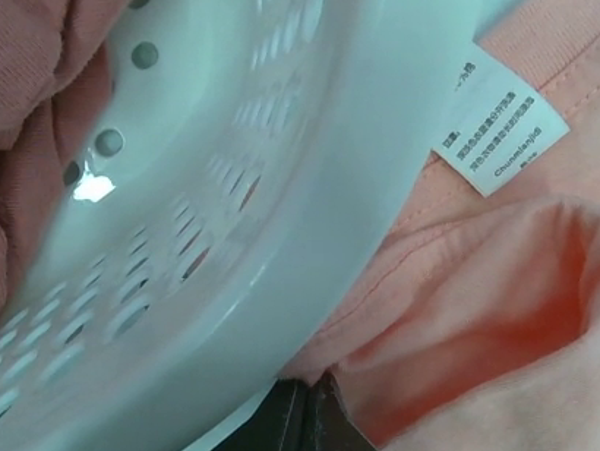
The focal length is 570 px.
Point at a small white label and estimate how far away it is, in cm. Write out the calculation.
Pixel: (498, 126)
Endpoints: (450, 165), (524, 82)
Apparent size = √((524 - 450)² + (165 - 82)²) = 111 px
Actual size ≈ 2.7 cm
Depth = focal length × actual size / apparent size = 570 × 2.7 / 111 = 13.9 cm
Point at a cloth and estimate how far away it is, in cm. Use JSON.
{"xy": [575, 337], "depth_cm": 14.4}
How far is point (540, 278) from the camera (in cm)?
14.4
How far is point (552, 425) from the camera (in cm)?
14.0
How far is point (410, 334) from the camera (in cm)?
14.5
